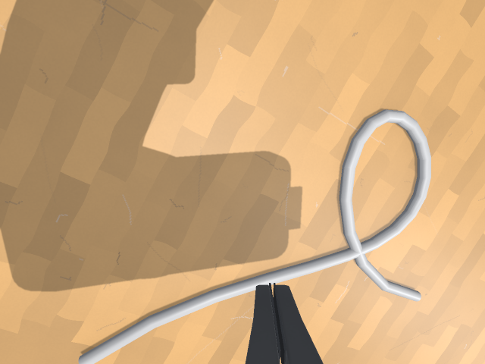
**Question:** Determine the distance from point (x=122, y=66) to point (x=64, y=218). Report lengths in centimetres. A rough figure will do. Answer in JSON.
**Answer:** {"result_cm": 7}

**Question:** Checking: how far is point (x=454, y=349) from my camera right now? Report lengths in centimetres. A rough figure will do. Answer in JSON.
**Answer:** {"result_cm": 20}

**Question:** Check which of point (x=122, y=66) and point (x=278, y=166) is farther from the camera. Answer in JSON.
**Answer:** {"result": "point (x=278, y=166)"}

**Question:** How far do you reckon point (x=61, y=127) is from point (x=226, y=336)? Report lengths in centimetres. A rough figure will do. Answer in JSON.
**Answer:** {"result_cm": 13}

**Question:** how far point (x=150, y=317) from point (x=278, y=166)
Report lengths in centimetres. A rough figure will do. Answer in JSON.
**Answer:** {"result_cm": 9}

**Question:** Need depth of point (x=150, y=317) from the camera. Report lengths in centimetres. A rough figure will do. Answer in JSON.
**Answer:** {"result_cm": 14}

